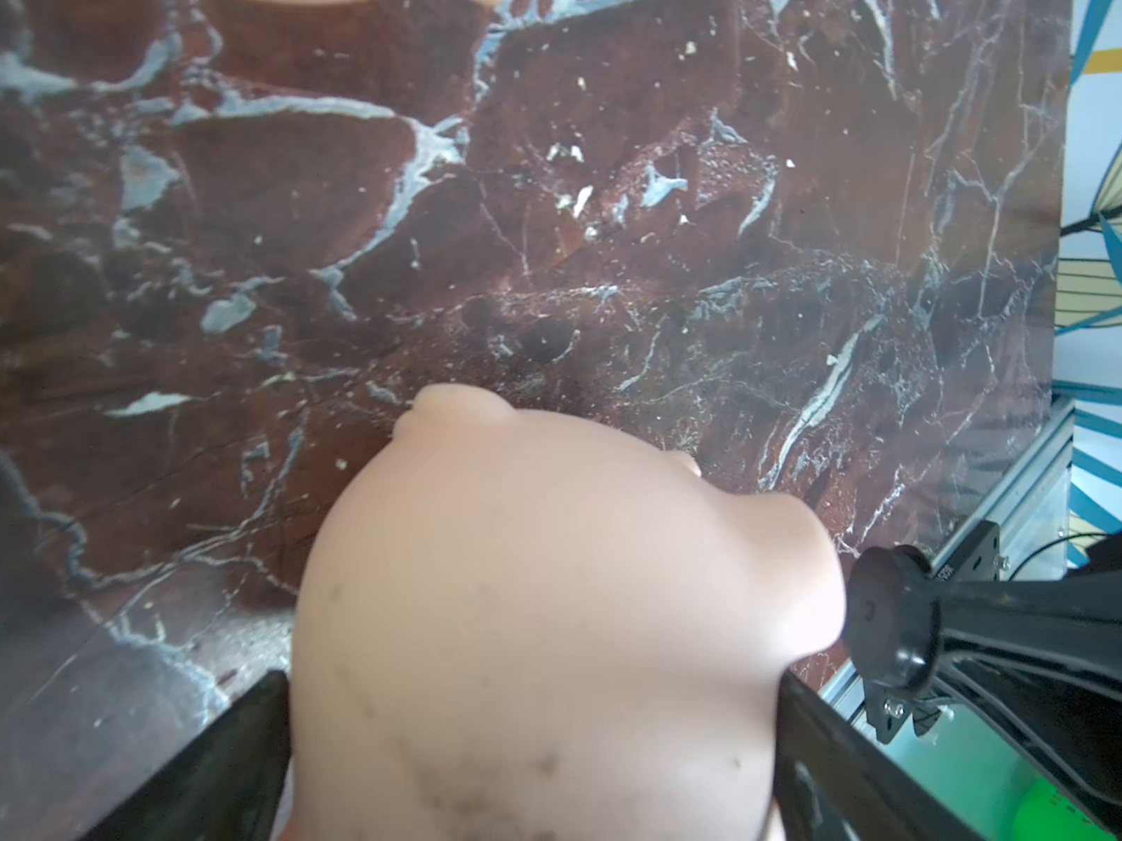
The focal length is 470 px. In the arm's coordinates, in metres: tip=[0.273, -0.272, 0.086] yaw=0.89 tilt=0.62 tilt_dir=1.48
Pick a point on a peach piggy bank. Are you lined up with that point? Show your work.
Peach piggy bank: pixel (559, 614)
Spot straight below the gripper: (523, 685)
Gap right in the picture: about -0.004 m
Gap up in the picture: about 0.024 m
Picture right, in the arm's axes = (cos(yaw), sin(yaw)) = (cos(0.89), sin(0.89)) = (0.629, 0.777)
Picture up, in the arm's axes = (-sin(yaw), cos(yaw)) = (-0.777, 0.629)
Move = gap right * picture right + gap up * picture up = -0.004 * (0.629, 0.777) + 0.024 * (-0.777, 0.629) = (-0.021, 0.012) m
New position = tip + move = (0.273, -0.272) + (-0.021, 0.012) = (0.252, -0.260) m
Distance to move = sqrt((-0.021)^2 + 0.012^2) = 0.024 m
Lined up (within 0.02 m)? 0.024 >= 0.02, so no
